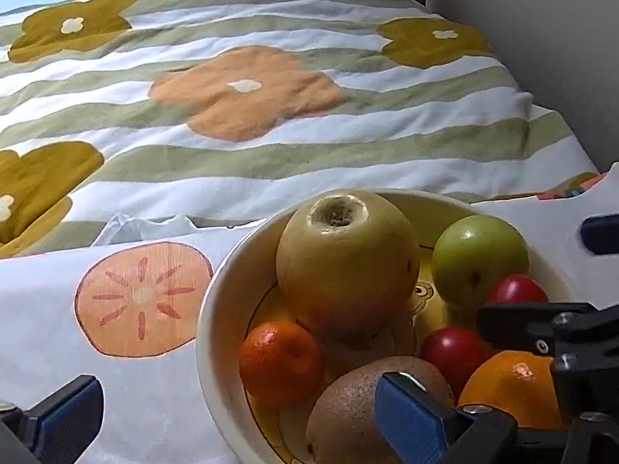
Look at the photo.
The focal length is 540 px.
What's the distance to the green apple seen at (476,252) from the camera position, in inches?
Approximately 9.7 inches.
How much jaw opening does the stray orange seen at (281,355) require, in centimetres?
I'd say 3.8 centimetres.
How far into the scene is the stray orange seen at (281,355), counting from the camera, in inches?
Approximately 8.9 inches.
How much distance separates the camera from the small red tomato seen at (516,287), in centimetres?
21.9 centimetres.
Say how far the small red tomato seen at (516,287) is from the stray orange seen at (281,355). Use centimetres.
Somewhere around 11.2 centimetres.
